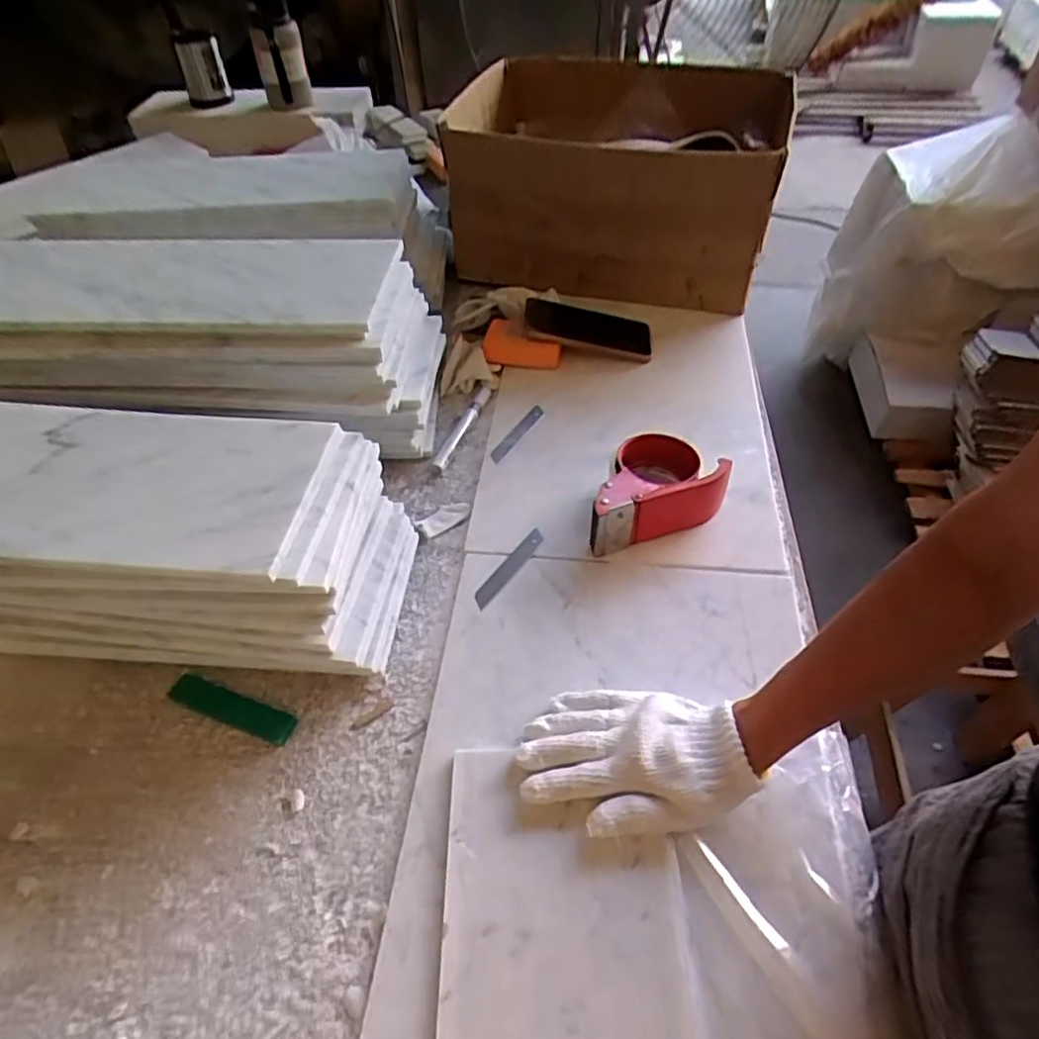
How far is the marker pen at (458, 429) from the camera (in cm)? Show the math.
Edge pixels: (487, 387), (435, 470)
Actual size across the view ~ 11.5 cm
Size in the image = sqrt((487 - 435)**2 + (470 - 387)**2) = 98 px
Focal length ~ 680 px
Depth = focal length * actual size / size in the image = 680 * 11.5 / 98 = 79.8 cm
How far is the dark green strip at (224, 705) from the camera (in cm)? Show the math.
Edge pixels: (173, 684), (292, 733)
Actual size across the view ~ 10.6 cm
Size in the image = sqrt((292 - 173)**2 + (733 - 684)**2) = 129 px
Depth = focal length * actual size / size in the image = 680 * 10.6 / 129 = 55.9 cm
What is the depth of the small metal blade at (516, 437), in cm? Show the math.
Edge pixels: (542, 407), (492, 460)
Actual size across the view ~ 7.8 cm
Size in the image = sqrt((542 - 492)**2 + (460 - 407)**2) = 73 px
Depth = focal length * actual size / size in the image = 680 * 7.8 / 73 = 72.7 cm
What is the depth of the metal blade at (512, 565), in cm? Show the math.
Edge pixels: (540, 533), (476, 604)
Actual size across the view ~ 9.0 cm
Size in the image = sqrt((540 - 476)**2 + (604 - 533)**2) = 96 px
Depth = focal length * actual size / size in the image = 680 * 9.0 / 96 = 63.8 cm
